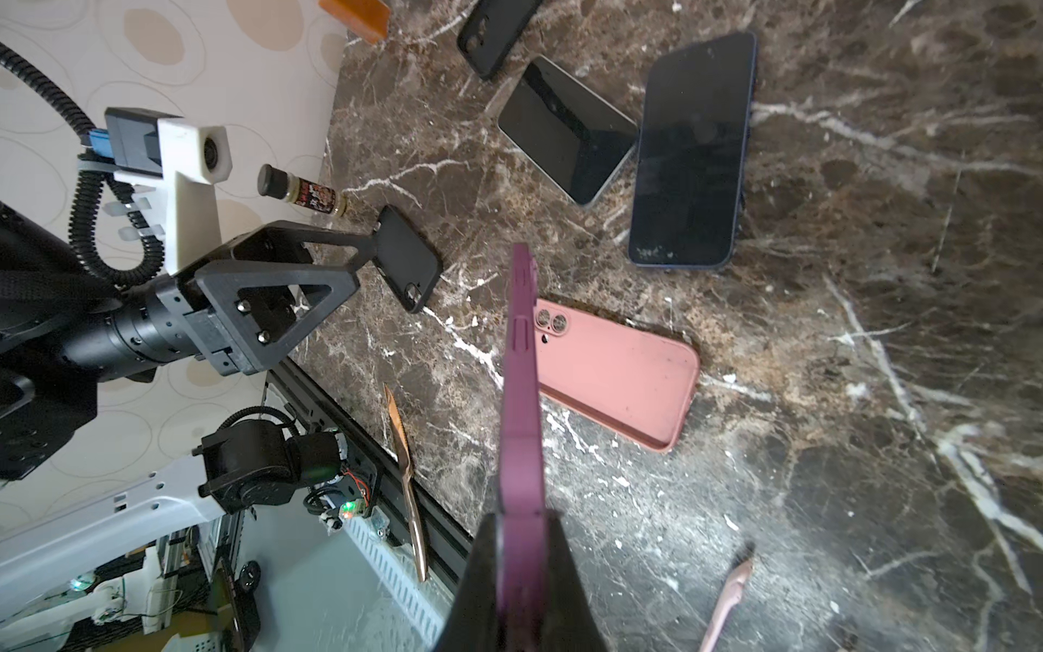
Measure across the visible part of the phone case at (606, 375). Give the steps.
True span ≈ 7.3 cm
Opposite edges: (593, 420), (622, 325)
Span in pixels = √((622 − 593)² + (420 − 325)²) = 99 px
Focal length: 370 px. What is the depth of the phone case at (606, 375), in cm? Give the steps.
Depth = focal length × true span ÷ span in pixels = 370 × 7.3 ÷ 99 = 27.3 cm
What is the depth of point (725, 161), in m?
0.239
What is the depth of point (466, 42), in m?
0.412
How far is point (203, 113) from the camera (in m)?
0.543
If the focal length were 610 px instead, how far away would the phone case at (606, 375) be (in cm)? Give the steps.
Depth = focal length × true span ÷ span in pixels = 610 × 7.3 ÷ 99 = 45.0 cm
